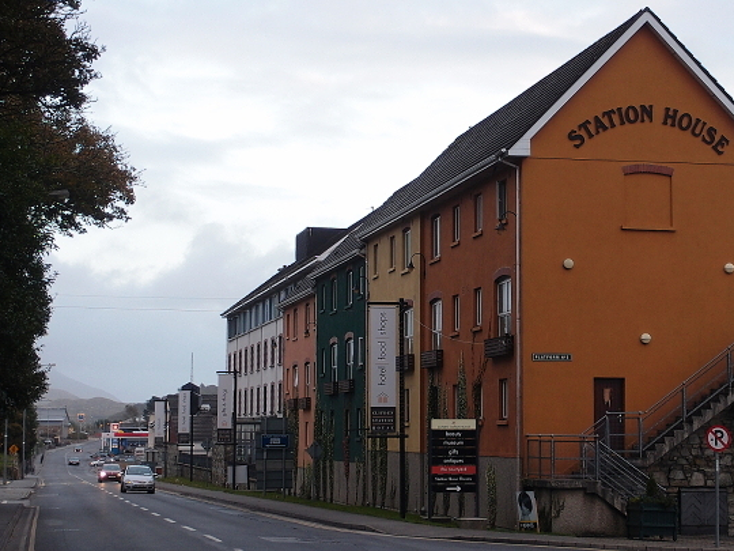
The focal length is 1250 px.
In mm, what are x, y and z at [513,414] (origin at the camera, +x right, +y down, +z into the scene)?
(3865, 3668, 33054)

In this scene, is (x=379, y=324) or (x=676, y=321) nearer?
(x=676, y=321)

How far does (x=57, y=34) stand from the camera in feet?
89.2

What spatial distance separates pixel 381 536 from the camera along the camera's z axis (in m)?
29.7

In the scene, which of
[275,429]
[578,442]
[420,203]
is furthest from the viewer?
[275,429]

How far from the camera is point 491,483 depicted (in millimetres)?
34256

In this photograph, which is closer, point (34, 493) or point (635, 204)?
point (635, 204)

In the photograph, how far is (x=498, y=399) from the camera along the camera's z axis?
34.4m

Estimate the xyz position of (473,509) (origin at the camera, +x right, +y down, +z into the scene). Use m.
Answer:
(3.09, 6.77, 36.24)

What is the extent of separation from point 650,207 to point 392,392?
480 inches

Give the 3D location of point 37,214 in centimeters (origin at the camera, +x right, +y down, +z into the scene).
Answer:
(-576, -107, 2209)

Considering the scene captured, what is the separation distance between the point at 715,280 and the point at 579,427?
5.61 metres

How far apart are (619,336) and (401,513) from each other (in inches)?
350

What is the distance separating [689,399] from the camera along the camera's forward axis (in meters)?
32.9

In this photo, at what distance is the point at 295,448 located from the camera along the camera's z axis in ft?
209

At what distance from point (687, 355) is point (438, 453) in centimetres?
718

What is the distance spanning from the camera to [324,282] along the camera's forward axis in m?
59.3

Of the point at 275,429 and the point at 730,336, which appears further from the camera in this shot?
the point at 275,429

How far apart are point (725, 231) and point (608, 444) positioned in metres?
6.99

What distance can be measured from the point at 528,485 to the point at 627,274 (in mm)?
6309

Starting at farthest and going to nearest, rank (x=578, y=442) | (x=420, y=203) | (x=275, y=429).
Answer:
(x=275, y=429) → (x=420, y=203) → (x=578, y=442)

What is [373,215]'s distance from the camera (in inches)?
2210

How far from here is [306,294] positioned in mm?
63528
